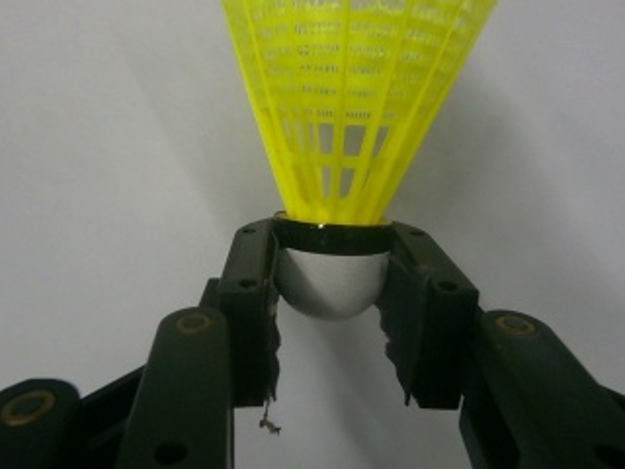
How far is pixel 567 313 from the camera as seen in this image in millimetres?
142

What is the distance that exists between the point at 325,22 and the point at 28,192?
0.13 metres

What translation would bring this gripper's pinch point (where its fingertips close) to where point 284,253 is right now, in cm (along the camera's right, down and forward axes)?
(-0.7, -0.5, -3.2)

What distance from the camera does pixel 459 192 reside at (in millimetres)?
144

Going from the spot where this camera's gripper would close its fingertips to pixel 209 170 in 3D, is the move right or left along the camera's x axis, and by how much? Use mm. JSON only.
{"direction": "left", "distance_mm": 36}

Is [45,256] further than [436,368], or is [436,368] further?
[45,256]

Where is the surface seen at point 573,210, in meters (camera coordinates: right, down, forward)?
(0.086, -0.008, 0.145)

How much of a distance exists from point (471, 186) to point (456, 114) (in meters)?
0.03

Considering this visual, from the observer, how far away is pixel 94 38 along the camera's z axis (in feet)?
0.47

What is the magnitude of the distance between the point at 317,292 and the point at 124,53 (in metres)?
0.12

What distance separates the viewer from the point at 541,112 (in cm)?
14.7

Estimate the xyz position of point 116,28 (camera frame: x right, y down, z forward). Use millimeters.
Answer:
(-69, -72, 143)

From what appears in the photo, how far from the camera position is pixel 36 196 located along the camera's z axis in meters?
0.14

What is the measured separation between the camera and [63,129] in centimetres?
14.0

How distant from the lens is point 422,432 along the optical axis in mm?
138

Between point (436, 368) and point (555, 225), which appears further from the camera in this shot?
point (555, 225)

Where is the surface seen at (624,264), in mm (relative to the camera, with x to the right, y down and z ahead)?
(101, 10, 144)

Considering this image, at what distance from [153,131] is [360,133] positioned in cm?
9.7

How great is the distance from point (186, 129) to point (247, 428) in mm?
101

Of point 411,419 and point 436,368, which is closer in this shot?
point 436,368

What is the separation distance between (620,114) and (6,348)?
22.0cm

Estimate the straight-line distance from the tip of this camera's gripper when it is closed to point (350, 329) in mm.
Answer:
37

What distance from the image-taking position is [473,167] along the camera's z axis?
0.14 m

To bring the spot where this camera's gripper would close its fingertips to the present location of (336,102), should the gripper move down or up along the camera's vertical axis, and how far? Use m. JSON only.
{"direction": "up", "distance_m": 0.029}

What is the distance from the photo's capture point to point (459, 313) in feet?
0.23
